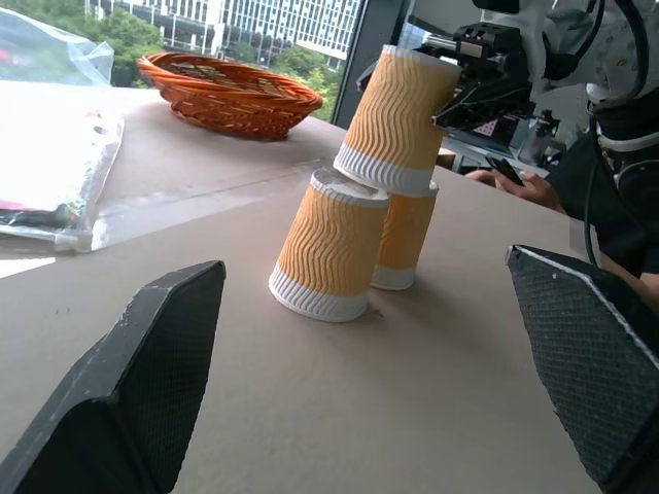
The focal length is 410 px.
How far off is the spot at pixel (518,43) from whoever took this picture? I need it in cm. approx. 29.5 cm
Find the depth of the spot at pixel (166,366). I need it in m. approx. 0.068 m
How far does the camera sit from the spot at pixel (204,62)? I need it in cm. approx. 69.8 cm
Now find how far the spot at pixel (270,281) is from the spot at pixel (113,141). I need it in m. approx. 0.280 m
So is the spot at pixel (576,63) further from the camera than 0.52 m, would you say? no
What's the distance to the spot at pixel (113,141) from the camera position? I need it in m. approx. 0.439 m
